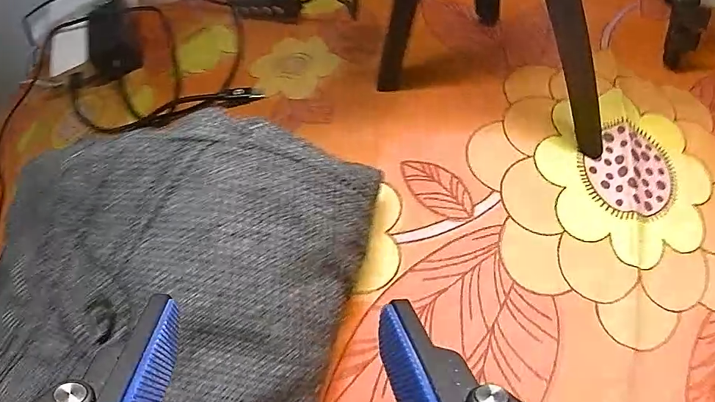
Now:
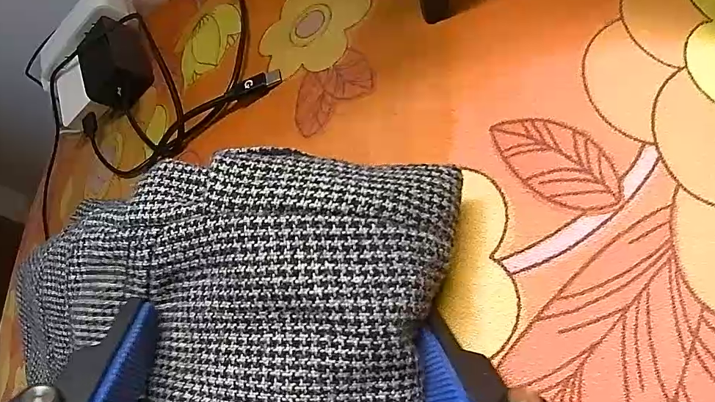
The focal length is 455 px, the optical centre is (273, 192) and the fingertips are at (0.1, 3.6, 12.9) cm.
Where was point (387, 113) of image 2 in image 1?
[336, 138]
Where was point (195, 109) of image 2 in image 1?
[186, 98]
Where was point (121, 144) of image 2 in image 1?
[100, 106]
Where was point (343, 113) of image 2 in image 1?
[304, 130]
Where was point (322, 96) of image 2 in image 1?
[291, 116]
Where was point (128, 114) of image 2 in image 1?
[111, 84]
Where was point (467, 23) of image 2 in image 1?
[404, 97]
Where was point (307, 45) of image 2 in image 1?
[287, 79]
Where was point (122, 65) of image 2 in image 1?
[128, 43]
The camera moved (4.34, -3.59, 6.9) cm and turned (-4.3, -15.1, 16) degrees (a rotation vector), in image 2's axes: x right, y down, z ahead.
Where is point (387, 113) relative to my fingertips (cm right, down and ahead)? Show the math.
Same point in image 1: (336, 138)
Lens distortion: too large to triangulate
Depth by eye ≈ 15.8 cm
Right of the camera ≈ 4.1 cm
Down from the camera ≈ -2.8 cm
Offset = (right, down, depth) - fingertips = (4.1, -2.8, 15.8) - (0.1, 3.6, 12.9) = (4.0, -6.4, 2.9) cm
Would the fingertips close on that exact spot? no
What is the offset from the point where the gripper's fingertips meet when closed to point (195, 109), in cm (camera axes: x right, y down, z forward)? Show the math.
Same point in image 1: (186, 98)
Lens distortion: small
With the camera's turn undone = (186, 98) rotated by (4.3, 15.1, -16) degrees = (278, 76)
Parallax in x = 278 - 195 = 83 px
Pixels from centre = 278 - 273 = 5 px
Depth = (focal length × move right - pixels from centre × move ahead) / parallax = (455 × 4.34 - 5 × 6.9) / 83 = (1974.7 - 34.5) / 83 = 1940.2 / 83 = 23.4 cm
Right of the camera ≈ -4.1 cm
Down from the camera ≈ -4.4 cm
Offset = (right, down, depth) - fingertips = (-4.1, -4.4, 23.4) - (0.1, 3.6, 12.9) = (-4.2, -8.0, 10.5) cm
Would the fingertips close on that exact spot? no
